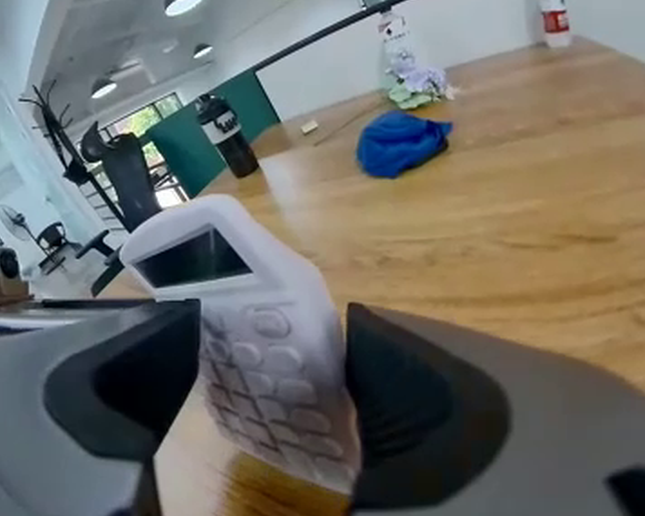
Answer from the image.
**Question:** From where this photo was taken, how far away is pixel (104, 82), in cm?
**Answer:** Approximately 308.3 cm.

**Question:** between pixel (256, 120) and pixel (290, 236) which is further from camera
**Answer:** Pixel (256, 120) is farther.

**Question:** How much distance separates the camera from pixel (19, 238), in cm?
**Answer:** Depth: 281.3 cm.

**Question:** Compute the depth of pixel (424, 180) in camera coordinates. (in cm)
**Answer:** 32.8 cm or so.

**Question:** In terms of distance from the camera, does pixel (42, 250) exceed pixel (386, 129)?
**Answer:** Yep.

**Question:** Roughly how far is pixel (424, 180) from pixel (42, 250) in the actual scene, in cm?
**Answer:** That's roughly 515.4 cm.

